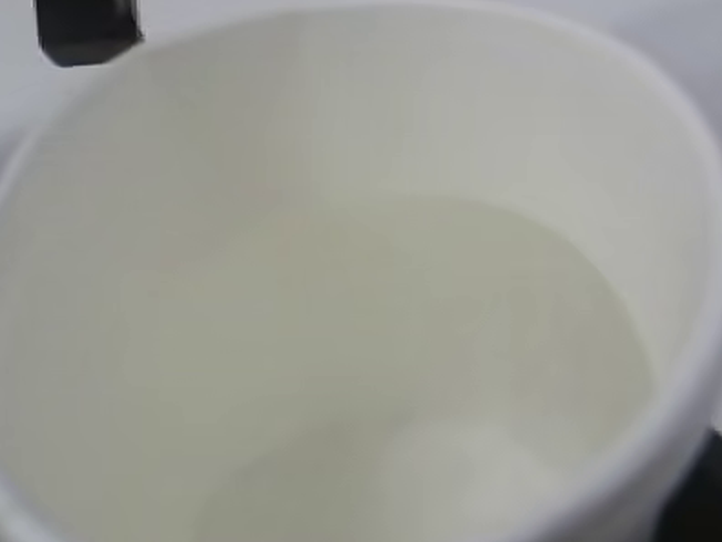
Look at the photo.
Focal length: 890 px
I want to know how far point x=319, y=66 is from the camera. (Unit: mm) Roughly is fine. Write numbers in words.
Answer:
One hundred eighteen millimetres
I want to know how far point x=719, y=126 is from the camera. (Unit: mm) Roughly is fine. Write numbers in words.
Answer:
Three hundred thirty-four millimetres
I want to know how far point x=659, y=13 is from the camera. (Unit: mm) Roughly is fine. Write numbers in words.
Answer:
Four hundred fifteen millimetres
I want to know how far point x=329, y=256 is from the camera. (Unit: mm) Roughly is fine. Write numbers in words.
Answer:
One hundred thirty-three millimetres
